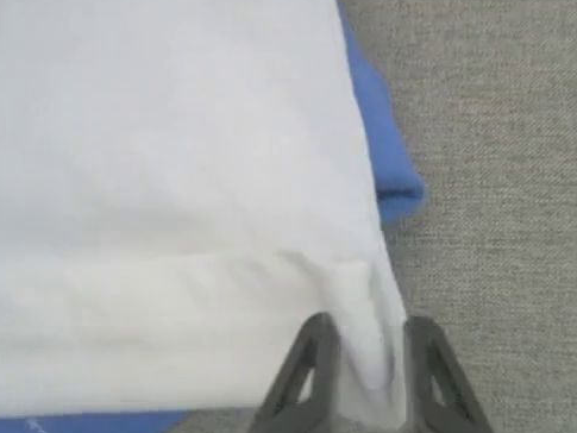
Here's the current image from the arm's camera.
Query: How far into the scene is the spot at pixel (73, 205), counting from the camera?
Result: 14 cm
Query: Out of the spot at pixel (431, 255) and the spot at pixel (265, 275), which one is the farther away?
Result: The spot at pixel (431, 255)
Query: So how far is the spot at pixel (176, 217) from the spot at pixel (431, 255)?
Result: 7 cm
Query: Is it the case that the spot at pixel (176, 217) lies farther from the camera than the spot at pixel (411, 85)?
Result: No
